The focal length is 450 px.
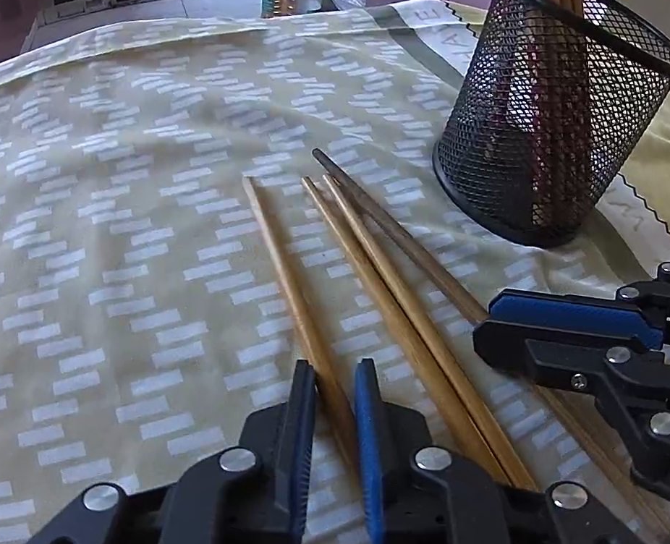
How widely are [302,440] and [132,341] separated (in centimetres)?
7.0

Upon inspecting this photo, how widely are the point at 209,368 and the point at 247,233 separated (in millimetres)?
54

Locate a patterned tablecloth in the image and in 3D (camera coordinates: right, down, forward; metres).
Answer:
[97,199], at (-0.094, -0.028, 0.158)

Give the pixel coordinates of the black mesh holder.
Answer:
(553, 112)

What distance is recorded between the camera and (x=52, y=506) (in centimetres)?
9.4

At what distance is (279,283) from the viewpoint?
150mm

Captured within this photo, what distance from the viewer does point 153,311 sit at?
5.34 inches

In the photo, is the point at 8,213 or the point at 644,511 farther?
the point at 8,213

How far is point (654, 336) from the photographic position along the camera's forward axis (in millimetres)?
111

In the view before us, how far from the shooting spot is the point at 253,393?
0.127 m

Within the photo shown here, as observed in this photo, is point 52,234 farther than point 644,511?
Yes

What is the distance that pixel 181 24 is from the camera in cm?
23.2

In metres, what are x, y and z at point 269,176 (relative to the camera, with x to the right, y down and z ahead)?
(-0.027, -0.039, 0.178)

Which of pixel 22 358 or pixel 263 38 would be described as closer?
pixel 22 358

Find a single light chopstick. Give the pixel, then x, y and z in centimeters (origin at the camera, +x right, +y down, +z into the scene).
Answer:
(289, 293), at (-1.5, 0.7, 14.7)

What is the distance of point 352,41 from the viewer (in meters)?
0.257

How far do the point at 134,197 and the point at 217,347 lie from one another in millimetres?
73

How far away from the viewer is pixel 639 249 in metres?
0.189

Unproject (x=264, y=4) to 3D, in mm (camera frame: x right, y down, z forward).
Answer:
(-293, -1113, 1606)
